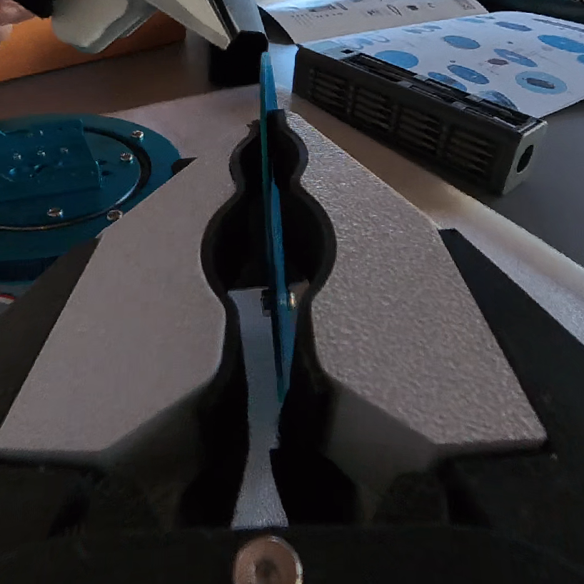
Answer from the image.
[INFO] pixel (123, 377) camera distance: 75 millimetres
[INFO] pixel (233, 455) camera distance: 195 millimetres
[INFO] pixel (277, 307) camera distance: 139 millimetres
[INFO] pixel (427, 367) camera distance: 77 millimetres
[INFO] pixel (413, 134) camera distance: 350 millimetres
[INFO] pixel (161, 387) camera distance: 74 millimetres
